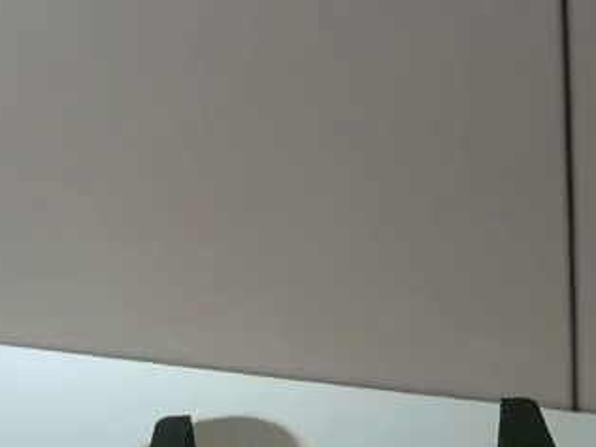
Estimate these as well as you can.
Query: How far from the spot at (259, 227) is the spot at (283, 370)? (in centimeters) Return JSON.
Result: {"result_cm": 12.6}
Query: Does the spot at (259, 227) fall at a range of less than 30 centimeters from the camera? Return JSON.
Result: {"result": false}
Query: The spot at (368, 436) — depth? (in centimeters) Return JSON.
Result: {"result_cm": 51.9}
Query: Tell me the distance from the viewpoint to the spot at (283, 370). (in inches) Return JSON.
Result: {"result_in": 23.4}
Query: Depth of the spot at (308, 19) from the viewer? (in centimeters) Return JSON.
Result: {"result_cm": 46.4}
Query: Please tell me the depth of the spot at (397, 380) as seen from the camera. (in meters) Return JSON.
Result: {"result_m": 0.552}
